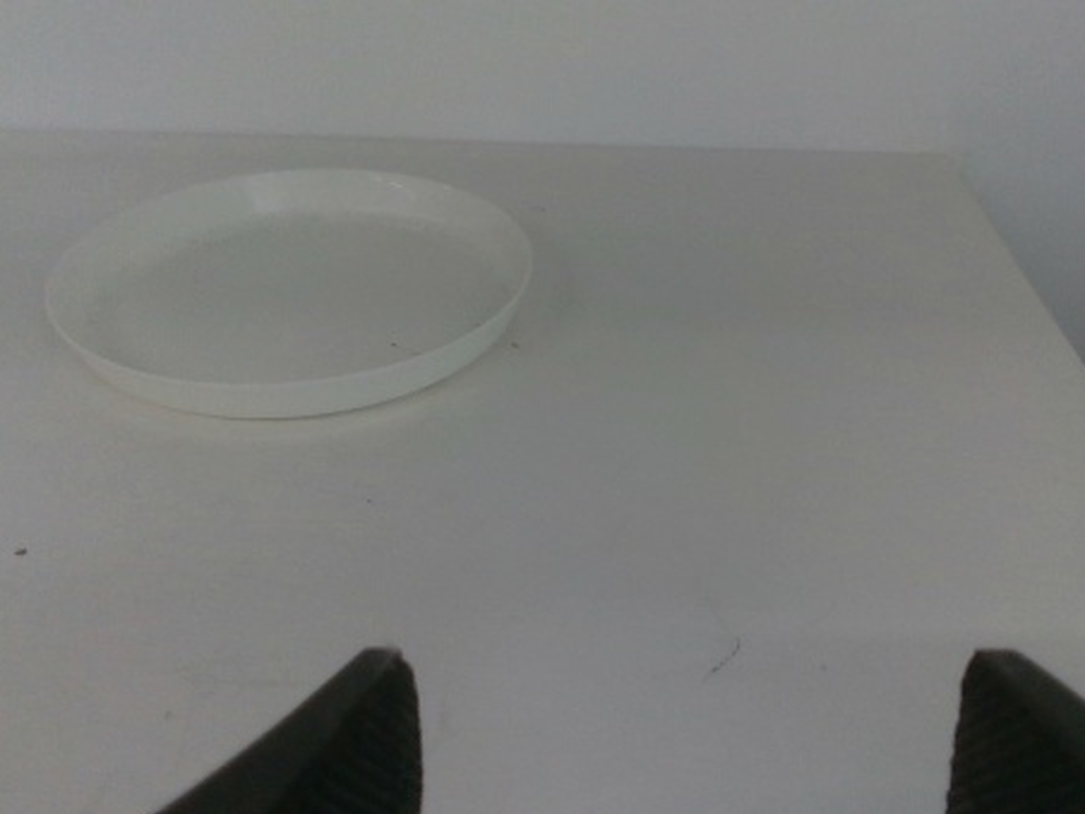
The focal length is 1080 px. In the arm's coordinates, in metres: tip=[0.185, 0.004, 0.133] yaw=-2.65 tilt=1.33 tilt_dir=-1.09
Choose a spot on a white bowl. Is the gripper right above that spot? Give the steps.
White bowl: pixel (289, 286)
Going straight down, the gripper lands: below the picture
Offset right in the picture ≈ -0.154 m
Offset up in the picture ≈ 0.342 m
Picture right, in the arm's axes = (cos(yaw), sin(yaw)) = (cos(-2.65), sin(-2.65)) = (-0.882, -0.472)
Picture up, in the arm's axes = (-sin(yaw), cos(yaw)) = (0.472, -0.882)
Move = offset right * picture right + offset up * picture up = -0.154 * (-0.882, -0.472) + 0.342 * (0.472, -0.882) = (0.297, -0.229) m
New position = tip + move = (0.185, 0.004) + (0.297, -0.229) = (0.482, -0.225) m
Distance to move = sqrt(0.297^2 + (-0.229)^2) = 0.375 m
Lined up (within 0.02 m)? 0.375 >= 0.02, so no
